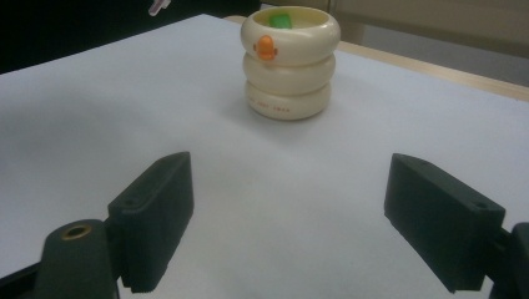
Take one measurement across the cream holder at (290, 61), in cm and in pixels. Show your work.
Actual size: about 9.6 cm
Edges: (243, 63), (334, 63)
Size in pixels = 334 - 243 = 91 px
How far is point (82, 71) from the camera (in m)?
0.411
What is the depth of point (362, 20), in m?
1.608
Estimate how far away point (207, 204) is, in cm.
22.4
